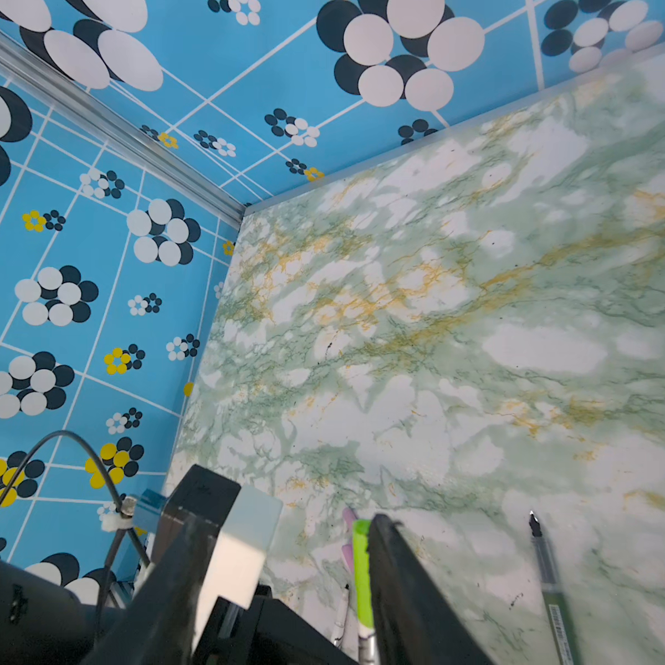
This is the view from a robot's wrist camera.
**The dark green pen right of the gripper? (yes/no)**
yes

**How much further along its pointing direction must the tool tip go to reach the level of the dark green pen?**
7.1 centimetres

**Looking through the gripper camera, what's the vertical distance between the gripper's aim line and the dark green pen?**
17.7 centimetres down

